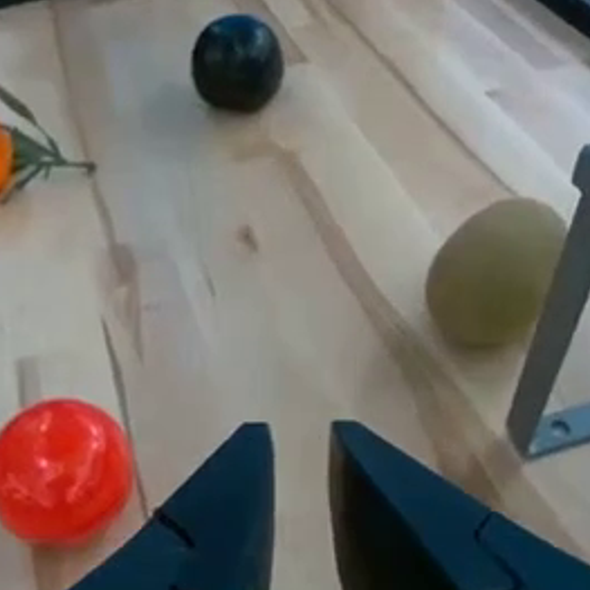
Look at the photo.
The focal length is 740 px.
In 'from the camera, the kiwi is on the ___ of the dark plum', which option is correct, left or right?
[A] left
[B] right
B
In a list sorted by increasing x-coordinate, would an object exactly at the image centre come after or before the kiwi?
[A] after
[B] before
B
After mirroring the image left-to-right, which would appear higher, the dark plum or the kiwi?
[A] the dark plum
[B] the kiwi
A
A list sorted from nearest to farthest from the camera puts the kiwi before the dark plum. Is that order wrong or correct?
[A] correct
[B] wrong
A
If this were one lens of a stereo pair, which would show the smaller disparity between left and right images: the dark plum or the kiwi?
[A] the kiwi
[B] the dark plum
B
